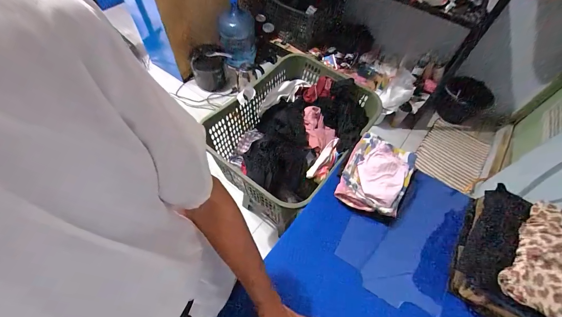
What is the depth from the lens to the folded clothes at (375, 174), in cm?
64.2
